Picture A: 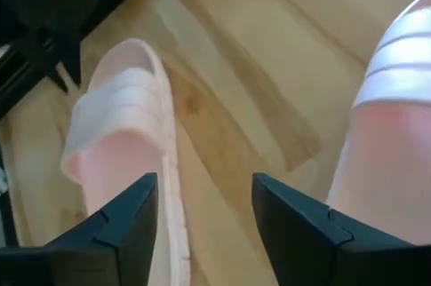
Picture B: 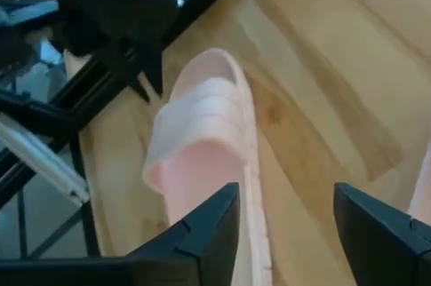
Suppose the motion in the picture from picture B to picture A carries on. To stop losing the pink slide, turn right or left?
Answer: left
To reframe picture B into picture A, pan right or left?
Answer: right
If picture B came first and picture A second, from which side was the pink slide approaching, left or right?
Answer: right
